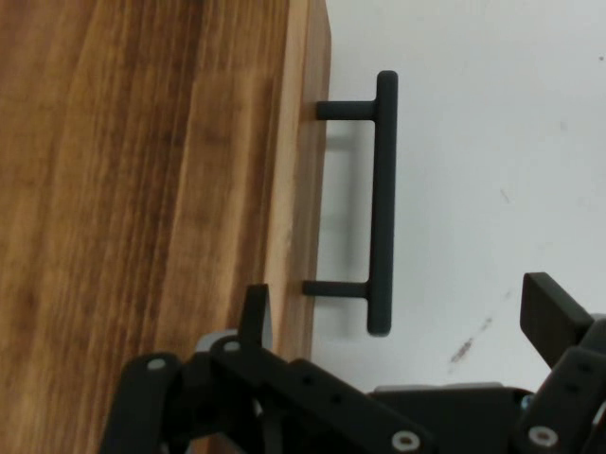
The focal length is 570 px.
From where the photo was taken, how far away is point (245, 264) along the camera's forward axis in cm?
29.1

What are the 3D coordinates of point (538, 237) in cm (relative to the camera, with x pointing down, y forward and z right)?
(0.8, 40.1, 16.3)

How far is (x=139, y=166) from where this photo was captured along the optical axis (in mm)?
318

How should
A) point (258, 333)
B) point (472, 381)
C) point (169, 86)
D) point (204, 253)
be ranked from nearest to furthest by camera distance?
point (258, 333) → point (204, 253) → point (169, 86) → point (472, 381)

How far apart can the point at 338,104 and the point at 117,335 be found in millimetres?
204

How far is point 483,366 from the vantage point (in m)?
0.381

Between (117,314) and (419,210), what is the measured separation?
0.747 feet

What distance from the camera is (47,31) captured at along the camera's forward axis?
357mm

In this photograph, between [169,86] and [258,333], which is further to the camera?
[169,86]

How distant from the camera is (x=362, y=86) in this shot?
458 millimetres

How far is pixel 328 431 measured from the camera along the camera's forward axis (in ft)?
0.330

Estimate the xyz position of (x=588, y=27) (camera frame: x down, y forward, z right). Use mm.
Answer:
(-153, 445, 219)

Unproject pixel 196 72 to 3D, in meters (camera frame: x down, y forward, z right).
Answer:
(-0.089, 0.332, -0.062)

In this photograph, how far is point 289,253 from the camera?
0.307m

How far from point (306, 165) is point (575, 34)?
25.2 centimetres

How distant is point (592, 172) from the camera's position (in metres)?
0.409

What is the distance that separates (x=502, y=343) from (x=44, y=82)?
1.091 ft

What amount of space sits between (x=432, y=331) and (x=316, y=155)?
14.5 cm

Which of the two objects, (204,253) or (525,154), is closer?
(204,253)

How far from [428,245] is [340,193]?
3.01 inches

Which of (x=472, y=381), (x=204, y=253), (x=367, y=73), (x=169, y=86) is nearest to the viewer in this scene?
(x=204, y=253)

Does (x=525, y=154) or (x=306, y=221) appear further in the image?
(x=525, y=154)

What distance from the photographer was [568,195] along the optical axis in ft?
1.335
